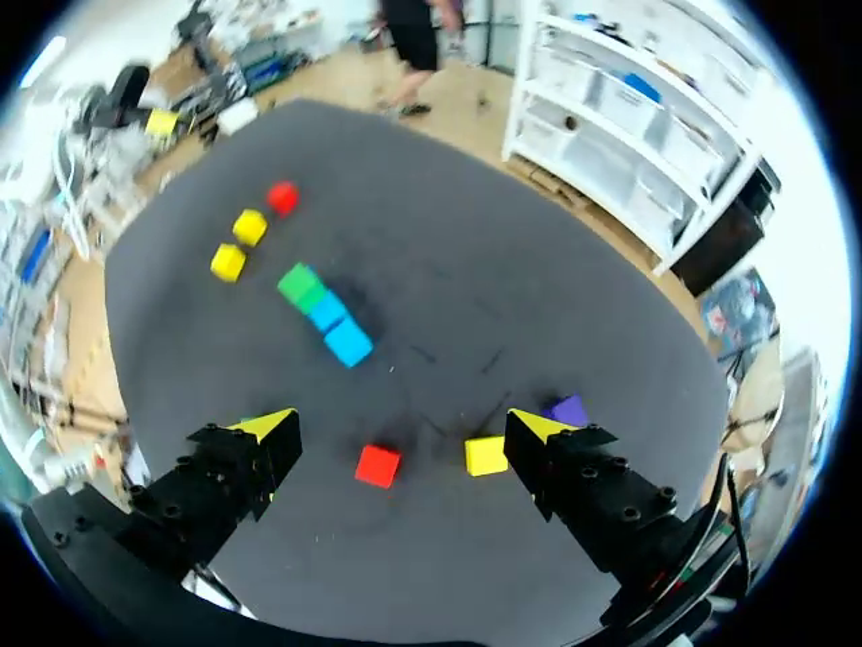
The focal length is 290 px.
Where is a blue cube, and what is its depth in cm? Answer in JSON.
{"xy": [345, 340], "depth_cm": 25.4}
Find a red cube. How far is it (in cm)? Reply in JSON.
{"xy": [379, 464], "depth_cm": 20.8}
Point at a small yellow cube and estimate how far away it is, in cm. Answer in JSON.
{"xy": [249, 228], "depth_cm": 32.5}
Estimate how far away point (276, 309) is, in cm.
30.2
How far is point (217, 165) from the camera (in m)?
0.442
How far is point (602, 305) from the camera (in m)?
0.292
